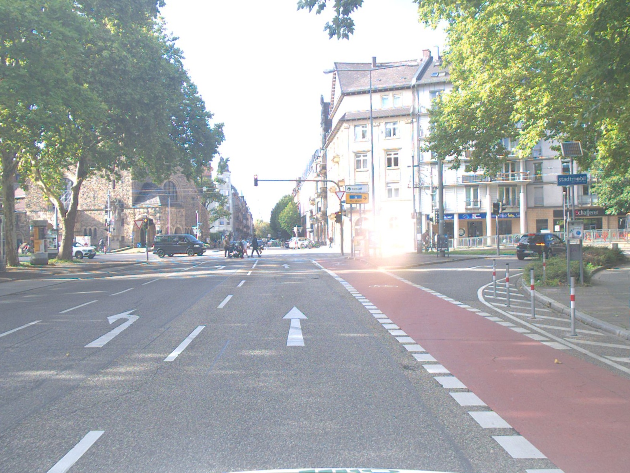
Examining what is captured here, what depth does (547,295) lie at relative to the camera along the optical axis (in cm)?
1531

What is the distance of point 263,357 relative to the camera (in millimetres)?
8191

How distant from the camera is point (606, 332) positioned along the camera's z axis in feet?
34.3

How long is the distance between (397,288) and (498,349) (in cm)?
977

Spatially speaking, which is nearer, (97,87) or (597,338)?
(597,338)

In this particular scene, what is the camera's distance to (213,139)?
152 feet

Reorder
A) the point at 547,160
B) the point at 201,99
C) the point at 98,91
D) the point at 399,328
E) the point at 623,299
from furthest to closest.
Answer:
the point at 547,160 → the point at 201,99 → the point at 98,91 → the point at 623,299 → the point at 399,328

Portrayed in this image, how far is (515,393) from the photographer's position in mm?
6334

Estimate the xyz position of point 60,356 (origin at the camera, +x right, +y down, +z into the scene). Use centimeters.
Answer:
(-322, 145, 803)

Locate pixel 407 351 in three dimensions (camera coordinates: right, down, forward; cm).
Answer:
(126, 150, 868)

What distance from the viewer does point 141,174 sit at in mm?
52731

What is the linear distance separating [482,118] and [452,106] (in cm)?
153

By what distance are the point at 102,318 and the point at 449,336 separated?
658 centimetres

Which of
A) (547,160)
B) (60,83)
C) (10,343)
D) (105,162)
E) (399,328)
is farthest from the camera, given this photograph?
(547,160)

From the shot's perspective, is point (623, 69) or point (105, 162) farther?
point (105, 162)

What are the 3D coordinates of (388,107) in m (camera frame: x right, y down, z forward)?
(8.94, -15.04, 77.77)

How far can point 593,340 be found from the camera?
9.54 metres

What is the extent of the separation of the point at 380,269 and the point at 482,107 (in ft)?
28.8

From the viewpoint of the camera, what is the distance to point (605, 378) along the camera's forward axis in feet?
23.0

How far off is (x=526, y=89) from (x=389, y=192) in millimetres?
48999

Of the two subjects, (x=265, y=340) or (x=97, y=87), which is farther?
(x=97, y=87)

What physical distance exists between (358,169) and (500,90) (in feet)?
165

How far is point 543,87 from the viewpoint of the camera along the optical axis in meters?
25.2
